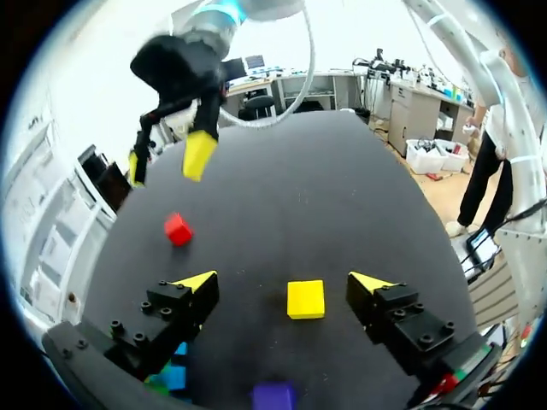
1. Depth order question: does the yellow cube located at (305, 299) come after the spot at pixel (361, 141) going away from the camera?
nope
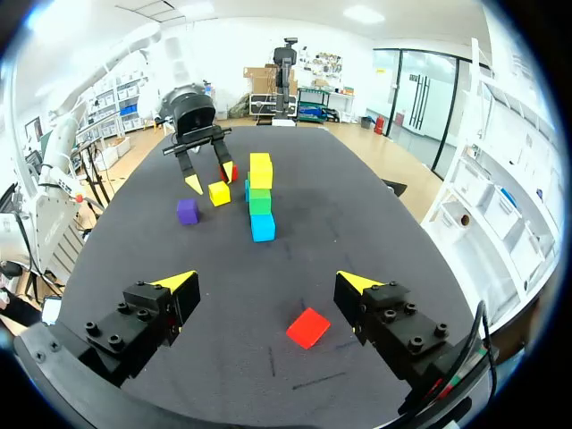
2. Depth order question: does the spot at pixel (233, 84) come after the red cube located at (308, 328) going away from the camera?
yep
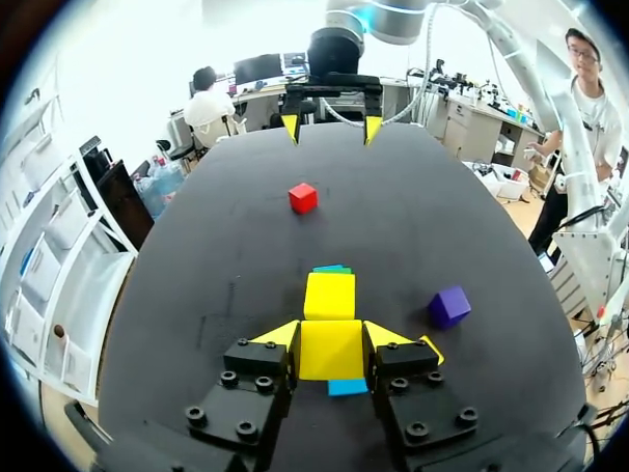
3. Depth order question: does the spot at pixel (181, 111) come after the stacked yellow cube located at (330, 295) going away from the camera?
yep
